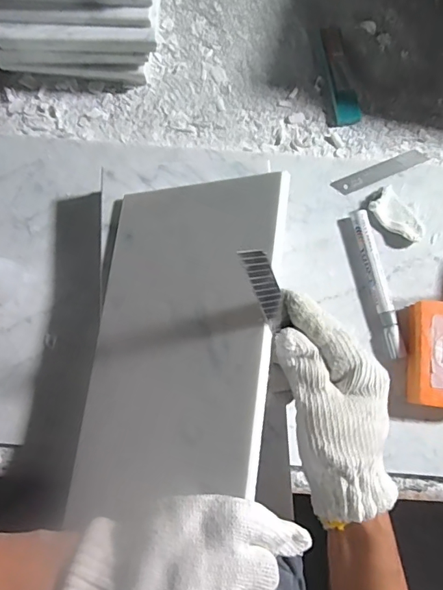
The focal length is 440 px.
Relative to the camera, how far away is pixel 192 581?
9.18 inches

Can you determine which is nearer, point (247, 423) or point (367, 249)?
point (247, 423)

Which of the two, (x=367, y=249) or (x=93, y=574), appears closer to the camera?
(x=93, y=574)

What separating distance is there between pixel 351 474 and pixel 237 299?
130 millimetres

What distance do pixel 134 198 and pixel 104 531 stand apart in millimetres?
251

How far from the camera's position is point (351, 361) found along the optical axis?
282 mm

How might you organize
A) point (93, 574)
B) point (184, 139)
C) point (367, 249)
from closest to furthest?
point (93, 574), point (367, 249), point (184, 139)

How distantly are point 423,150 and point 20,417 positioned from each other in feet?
1.588

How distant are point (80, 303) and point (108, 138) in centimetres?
18.2

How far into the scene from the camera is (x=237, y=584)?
234 mm

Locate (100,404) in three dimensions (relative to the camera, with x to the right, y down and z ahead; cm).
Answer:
(-9.3, 8.4, 34.0)

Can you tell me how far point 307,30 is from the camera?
1.641 ft

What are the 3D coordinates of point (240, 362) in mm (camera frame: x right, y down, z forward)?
(12, 44, 288)

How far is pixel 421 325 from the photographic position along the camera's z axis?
39.4 centimetres

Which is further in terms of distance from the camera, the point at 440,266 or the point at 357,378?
the point at 440,266

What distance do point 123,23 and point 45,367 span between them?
1.081 ft

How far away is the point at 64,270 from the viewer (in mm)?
426

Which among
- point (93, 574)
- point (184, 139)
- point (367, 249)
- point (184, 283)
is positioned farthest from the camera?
point (184, 139)

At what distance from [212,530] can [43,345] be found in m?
0.248

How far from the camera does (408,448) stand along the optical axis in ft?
1.325

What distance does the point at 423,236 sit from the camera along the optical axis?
43.8 centimetres

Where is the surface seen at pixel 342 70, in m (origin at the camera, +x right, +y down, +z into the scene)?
(0.132, -0.245, 0.481)

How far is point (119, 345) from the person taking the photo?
34.6 centimetres
